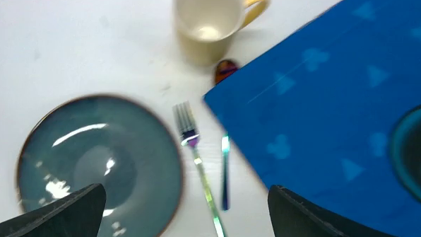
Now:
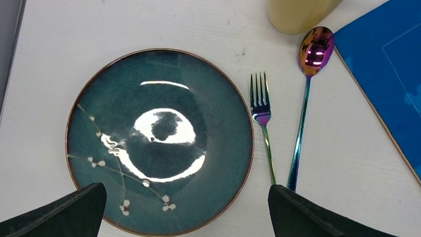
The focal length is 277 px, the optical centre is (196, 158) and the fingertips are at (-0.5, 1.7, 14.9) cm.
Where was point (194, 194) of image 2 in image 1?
[140, 216]
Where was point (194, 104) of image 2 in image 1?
[128, 139]
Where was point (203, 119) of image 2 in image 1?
[137, 151]
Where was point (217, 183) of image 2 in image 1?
[157, 205]
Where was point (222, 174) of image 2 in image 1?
[161, 196]
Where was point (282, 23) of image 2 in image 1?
[196, 58]
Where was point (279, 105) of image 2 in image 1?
[205, 127]
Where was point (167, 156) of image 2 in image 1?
[111, 188]
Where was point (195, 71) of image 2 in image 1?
[124, 111]
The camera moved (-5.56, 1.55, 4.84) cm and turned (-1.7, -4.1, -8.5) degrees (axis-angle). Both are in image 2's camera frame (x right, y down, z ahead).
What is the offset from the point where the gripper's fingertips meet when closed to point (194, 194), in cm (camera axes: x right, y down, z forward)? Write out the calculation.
In image 1: (140, 216)
Lens distortion: small
Corrected for the turn = (140, 216) rotated by (1.7, 4.1, 8.5) degrees = (153, 200)
Shift in x = 153 − 194 = -41 px
Pixels from centre = 153 − 196 = -43 px
Depth = (focal length × move right − pixels from centre × move ahead) / shift = (277 × (-5.56) − (-43) × 4.84) / (-41) = (-1540.12 − (-208.12)) / (-41) = -1332 / (-41) = 32.5 cm
Right of the camera = (x − centre x) × depth / focal length = (194 − 196) × 32.5 / 277 = -0.2 cm
Down from the camera = (y − centre y) × depth / focal length = (194 − 158) × 32.5 / 277 = 4.2 cm
Offset = (right, down, depth) − fingertips = (-0.2, 4.2, 32.5) − (-0.5, 1.7, 14.9) = (0.3, 2.5, 17.6) cm
Between the fingers? no
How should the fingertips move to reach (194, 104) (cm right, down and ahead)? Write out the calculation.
In image 1: (128, 139)
Lens distortion: small
Corrected for the turn = (128, 139) rotated by (1.7, 4.1, 8.5) degrees = (153, 123)
Shift in x = 153 − 194 = -41 px
Pixels from centre = 153 − 196 = -43 px
Depth = (focal length × move right − pixels from centre × move ahead) / shift = (277 × (-5.56) − (-43) × 4.84) / (-41) = (-1540.12 − (-208.12)) / (-41) = -1332 / (-41) = 32.5 cm
Right of the camera = (x − centre x) × depth / focal length = (194 − 196) × 32.5 / 277 = -0.2 cm
Down from the camera = (y − centre y) × depth / focal length = (104 − 158) × 32.5 / 277 = -6.3 cm
Offset = (right, down, depth) − fingertips = (-0.2, -6.3, 32.5) − (-0.5, 1.7, 14.9) = (0.3, -8.0, 17.6) cm
Between the fingers? no
